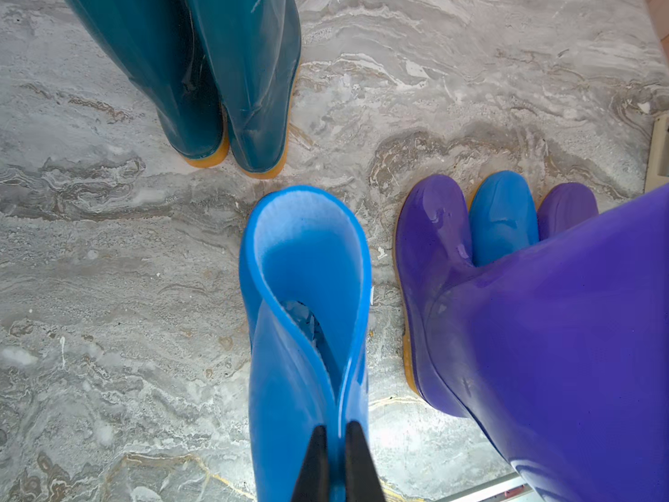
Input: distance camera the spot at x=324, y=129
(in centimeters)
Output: 38.6 centimeters
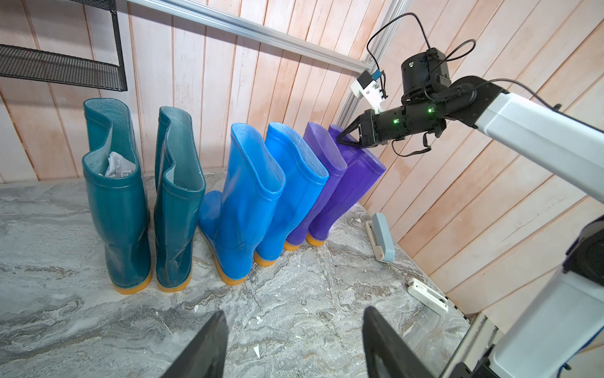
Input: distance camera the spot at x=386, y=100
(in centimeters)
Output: 79.9 centimeters
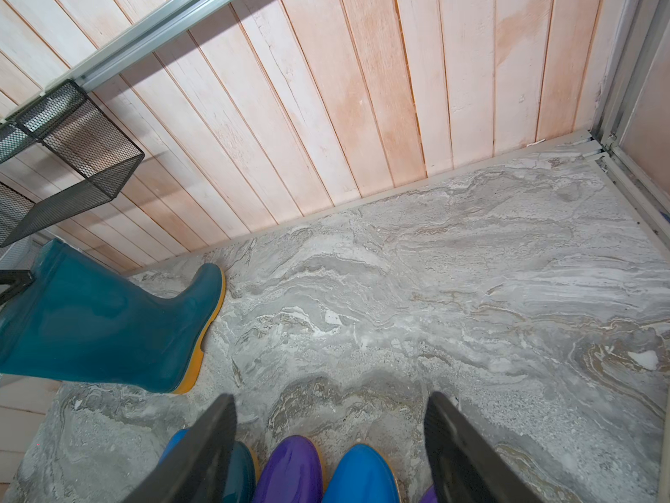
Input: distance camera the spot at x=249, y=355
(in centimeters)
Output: 48.9 centimeters
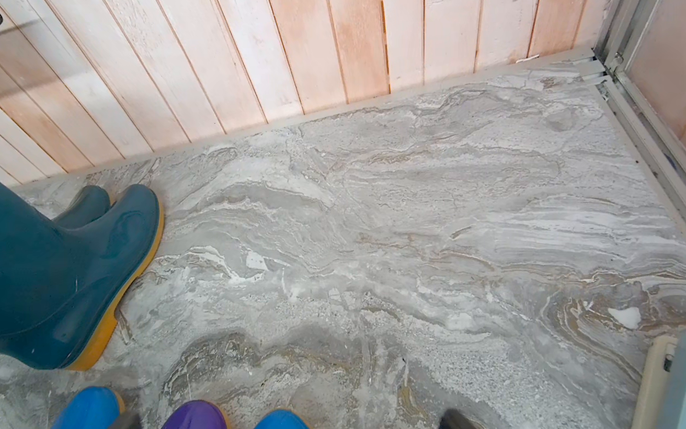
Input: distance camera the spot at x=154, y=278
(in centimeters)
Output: 46.2 centimeters
